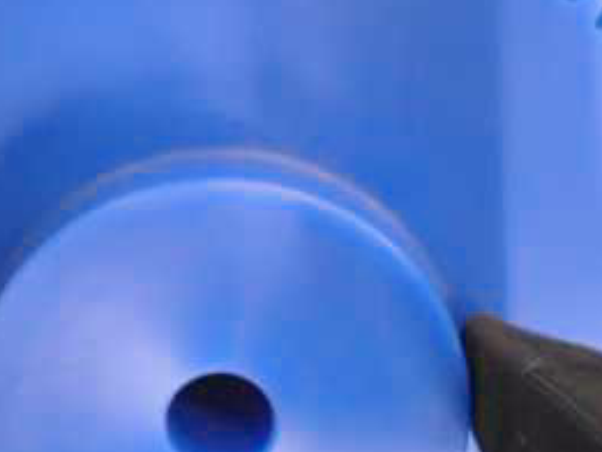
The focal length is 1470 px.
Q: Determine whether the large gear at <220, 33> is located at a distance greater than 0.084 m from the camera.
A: Yep.
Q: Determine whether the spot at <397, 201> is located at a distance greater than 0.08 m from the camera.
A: Yep.
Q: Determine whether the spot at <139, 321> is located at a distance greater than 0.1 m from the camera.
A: Yep.
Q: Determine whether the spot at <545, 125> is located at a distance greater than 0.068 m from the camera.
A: Yep.
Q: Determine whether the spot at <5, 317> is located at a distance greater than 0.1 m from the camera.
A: Yep.
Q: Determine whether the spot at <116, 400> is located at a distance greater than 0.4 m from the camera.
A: Nope.
